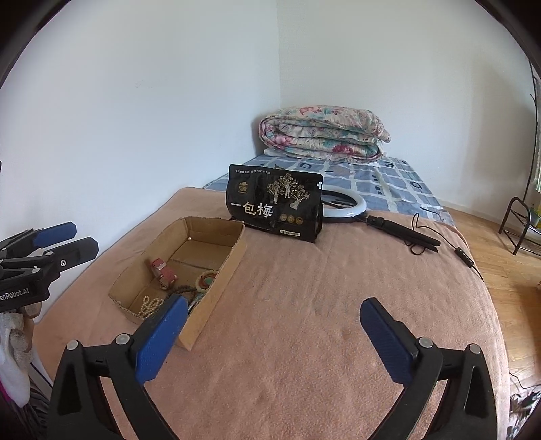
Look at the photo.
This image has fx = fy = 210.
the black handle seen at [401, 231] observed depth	0.446 m
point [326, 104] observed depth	1.300 m
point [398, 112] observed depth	1.122 m
